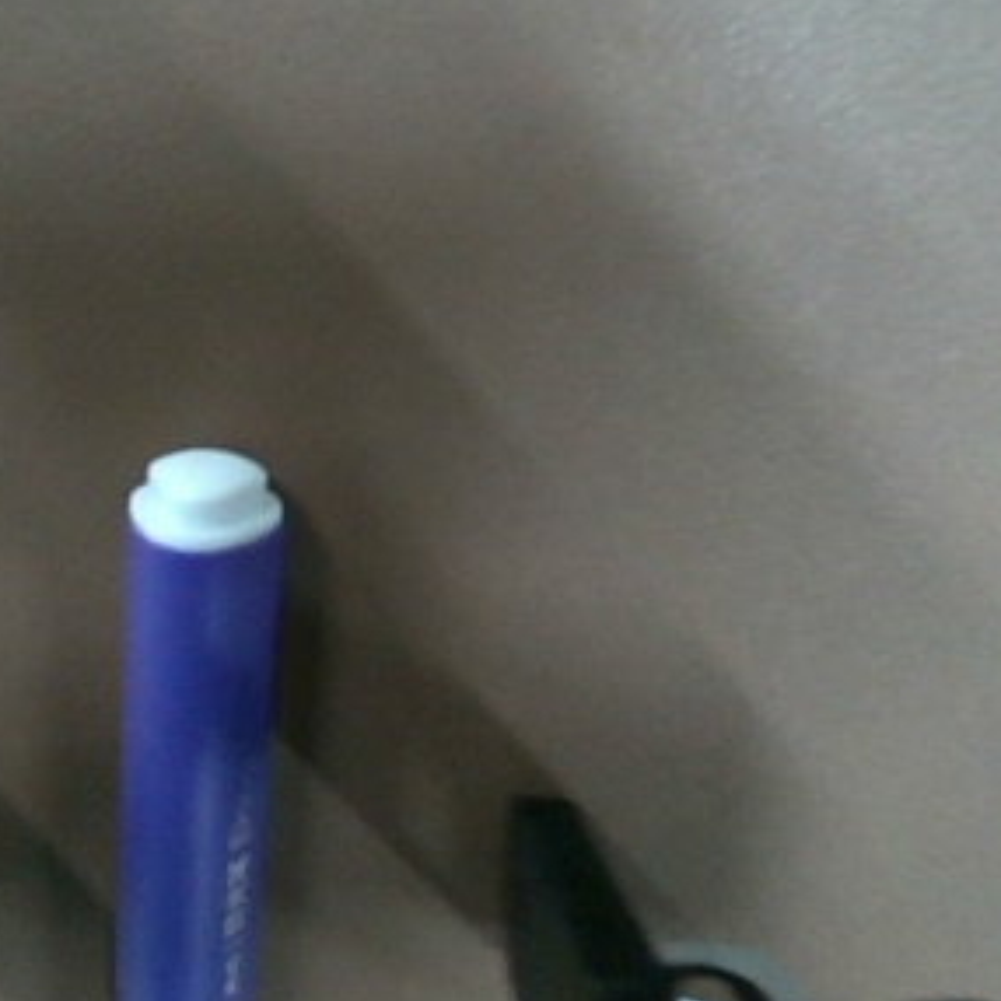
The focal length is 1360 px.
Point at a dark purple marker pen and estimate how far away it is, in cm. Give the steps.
Pixel: (197, 827)
Opposite edges: (120, 801), (267, 808)
Size in the image = √((267 - 120)² + (808 - 801)²) = 147 px
Real size ≈ 1.4 cm
Depth = focal length · real size / size in the image = 1360 · 1.4 / 147 = 13.0 cm
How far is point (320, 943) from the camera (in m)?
0.148
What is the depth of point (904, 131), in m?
0.121
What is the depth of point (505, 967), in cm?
14.5
